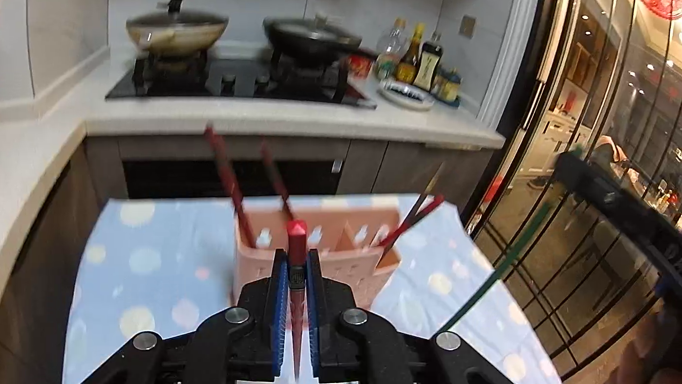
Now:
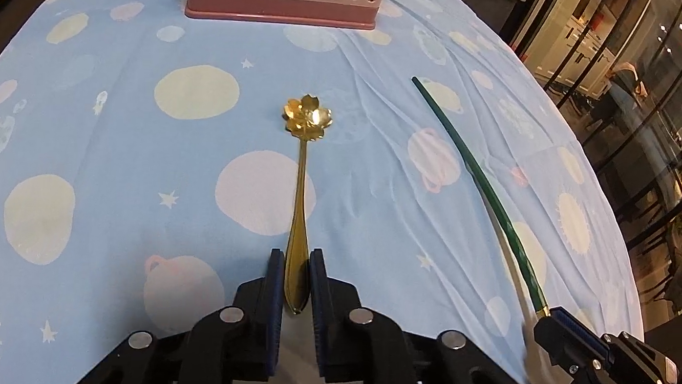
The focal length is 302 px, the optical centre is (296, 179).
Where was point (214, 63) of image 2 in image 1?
[269, 383]
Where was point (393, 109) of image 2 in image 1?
out of view
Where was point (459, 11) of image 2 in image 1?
[440, 230]
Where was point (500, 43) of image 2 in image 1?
[473, 254]
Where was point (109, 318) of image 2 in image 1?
out of view
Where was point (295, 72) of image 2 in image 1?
[319, 383]
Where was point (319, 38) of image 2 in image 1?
hidden
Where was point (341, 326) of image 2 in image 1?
on the gripper
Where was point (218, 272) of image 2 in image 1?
out of view
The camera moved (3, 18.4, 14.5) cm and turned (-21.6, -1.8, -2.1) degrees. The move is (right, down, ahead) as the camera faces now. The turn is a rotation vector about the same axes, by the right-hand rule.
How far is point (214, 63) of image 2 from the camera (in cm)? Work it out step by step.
In image 1: (269, 383)
Lens distortion: too large to triangulate
Depth by eye: about 19.1 cm
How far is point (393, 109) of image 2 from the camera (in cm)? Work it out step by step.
In image 1: out of view, so can't triangulate
Depth by eye: about 19.7 cm
